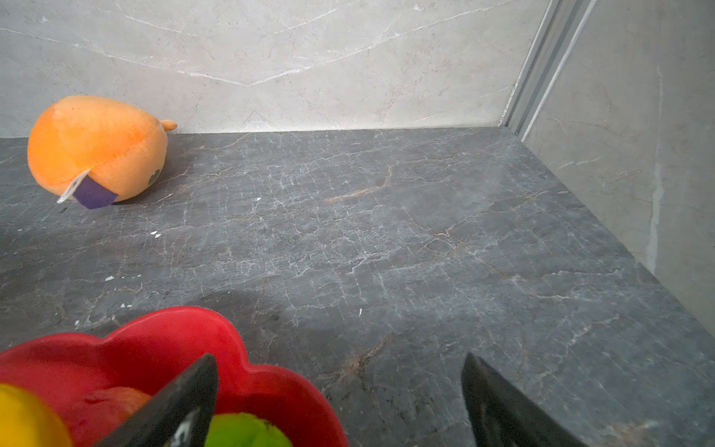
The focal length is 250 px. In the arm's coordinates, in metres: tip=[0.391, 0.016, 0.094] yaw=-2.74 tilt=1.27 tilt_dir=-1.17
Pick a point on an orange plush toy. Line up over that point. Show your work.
Orange plush toy: at (97, 151)
Going straight down, the gripper lands at: (341, 418)
Error right in the picture ~ -0.229 m
Error up in the picture ~ 0.184 m
Picture right, in the arm's axes = (cos(yaw), sin(yaw)) = (cos(-2.74), sin(-2.74)) = (-0.920, -0.391)
Picture up, in the arm's axes = (-sin(yaw), cos(yaw)) = (0.391, -0.920)
Move = error right * picture right + error up * picture up = -0.229 * (-0.920, -0.391) + 0.184 * (0.391, -0.920) = (0.283, -0.080) m
Target = tip + move = (0.391, 0.016) + (0.283, -0.080) = (0.674, -0.064) m
Length of the move = sqrt(0.283**2 + (-0.080)**2) = 0.294 m
Lined up before moving (within 0.02 m)? 0.294 >= 0.02, so no
